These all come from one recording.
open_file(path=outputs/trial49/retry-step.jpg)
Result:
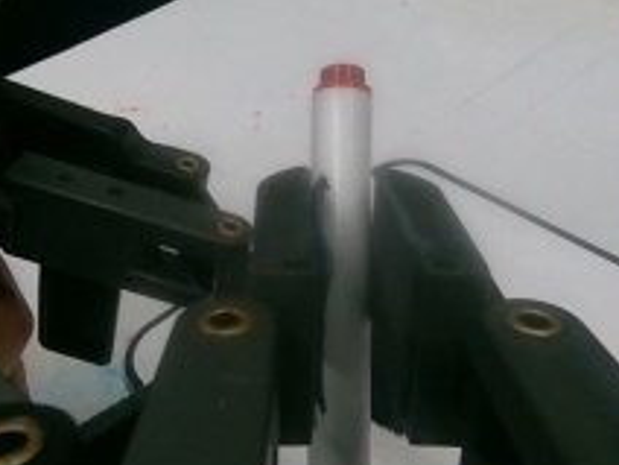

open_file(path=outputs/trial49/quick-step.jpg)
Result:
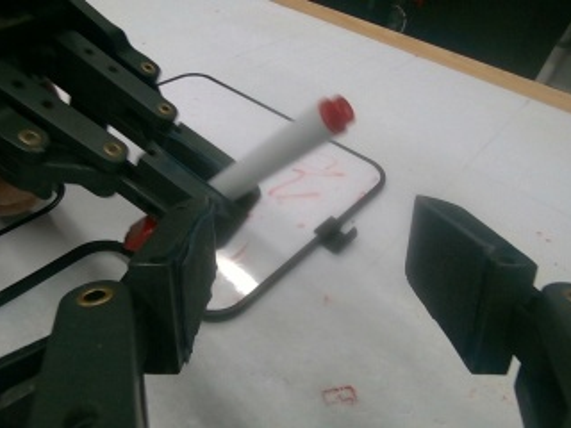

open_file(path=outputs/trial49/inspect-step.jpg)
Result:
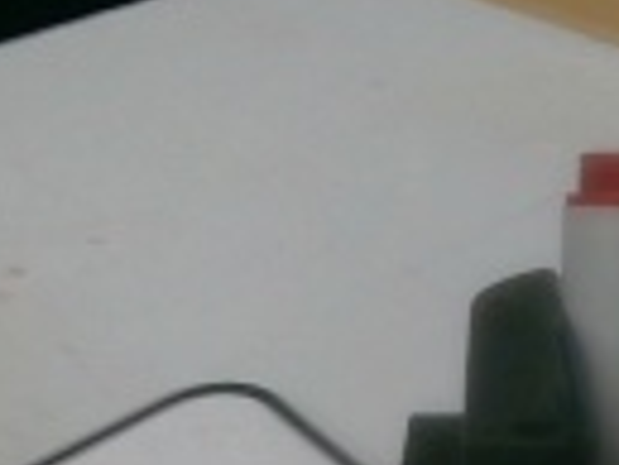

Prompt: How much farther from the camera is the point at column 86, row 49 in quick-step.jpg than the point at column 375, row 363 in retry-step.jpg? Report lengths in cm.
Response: 3.9 centimetres

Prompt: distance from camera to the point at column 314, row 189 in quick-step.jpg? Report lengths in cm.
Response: 24.3 centimetres

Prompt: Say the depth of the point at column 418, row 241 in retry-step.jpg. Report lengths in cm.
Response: 8.0 centimetres

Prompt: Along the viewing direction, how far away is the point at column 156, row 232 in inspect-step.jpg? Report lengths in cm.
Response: 32.7 centimetres

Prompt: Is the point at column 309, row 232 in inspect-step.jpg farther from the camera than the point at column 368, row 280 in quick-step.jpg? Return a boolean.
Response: true

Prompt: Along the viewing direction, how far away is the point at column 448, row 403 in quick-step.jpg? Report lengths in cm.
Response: 16.0 centimetres

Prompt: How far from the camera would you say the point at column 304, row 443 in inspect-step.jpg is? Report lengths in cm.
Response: 22.8 centimetres

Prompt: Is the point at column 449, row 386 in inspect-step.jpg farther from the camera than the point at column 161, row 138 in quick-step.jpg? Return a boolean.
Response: true

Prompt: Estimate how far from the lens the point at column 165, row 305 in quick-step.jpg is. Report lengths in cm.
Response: 6.9 centimetres

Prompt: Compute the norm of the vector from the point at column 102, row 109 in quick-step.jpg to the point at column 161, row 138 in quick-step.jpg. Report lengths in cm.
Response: 2.6 centimetres

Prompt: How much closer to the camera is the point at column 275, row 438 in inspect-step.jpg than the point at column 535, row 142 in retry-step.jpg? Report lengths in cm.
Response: 7.0 centimetres

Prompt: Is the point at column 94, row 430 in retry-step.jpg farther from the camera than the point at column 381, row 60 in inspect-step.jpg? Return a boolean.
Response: false

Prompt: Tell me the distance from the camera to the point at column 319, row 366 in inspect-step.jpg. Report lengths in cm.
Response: 25.6 centimetres

